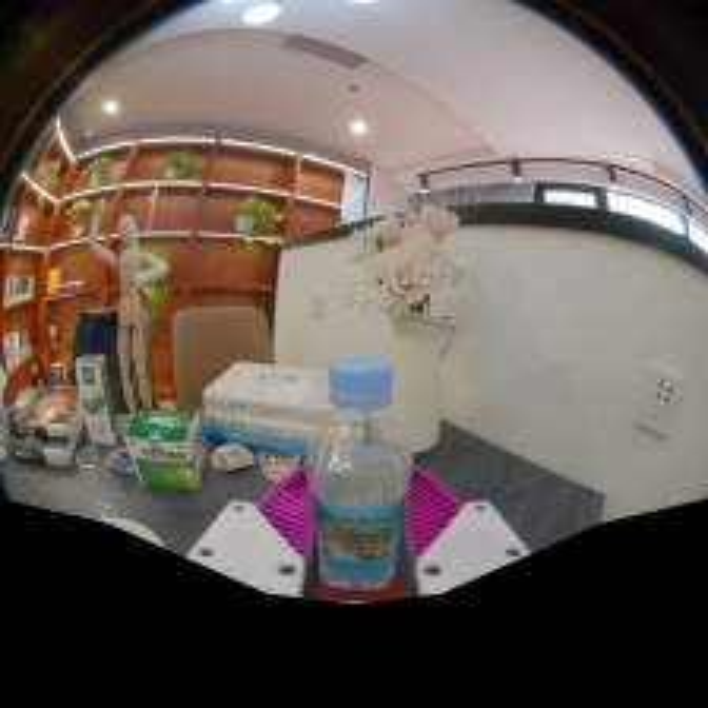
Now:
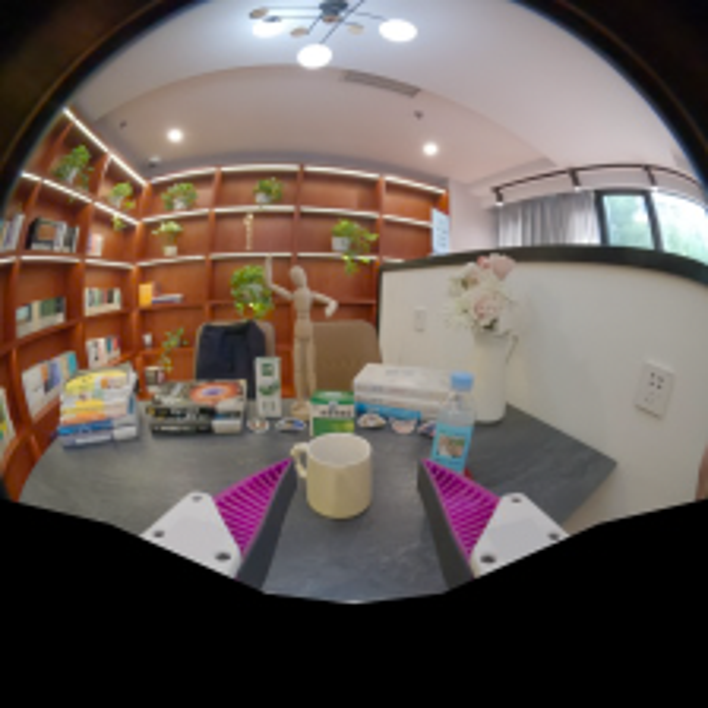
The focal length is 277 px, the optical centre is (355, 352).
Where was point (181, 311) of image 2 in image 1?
[81, 299]
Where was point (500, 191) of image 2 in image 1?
[427, 178]
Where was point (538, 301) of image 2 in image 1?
[488, 278]
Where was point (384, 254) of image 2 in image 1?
[290, 236]
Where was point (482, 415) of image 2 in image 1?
[405, 443]
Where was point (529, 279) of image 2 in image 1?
[474, 248]
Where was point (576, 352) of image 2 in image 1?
[548, 350]
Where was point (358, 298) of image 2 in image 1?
[258, 284]
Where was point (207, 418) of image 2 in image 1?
[40, 443]
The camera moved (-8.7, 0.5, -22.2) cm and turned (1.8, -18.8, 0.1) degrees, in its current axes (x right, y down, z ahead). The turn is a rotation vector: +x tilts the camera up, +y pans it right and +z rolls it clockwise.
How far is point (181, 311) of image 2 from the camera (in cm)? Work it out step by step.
Match in image 1: (81, 299)
Lens distortion: too large to triangulate
Depth ≈ 224.1 cm
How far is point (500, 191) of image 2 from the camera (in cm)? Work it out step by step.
Match in image 1: (427, 178)
Lens distortion: too large to triangulate
Depth ≈ 225.2 cm
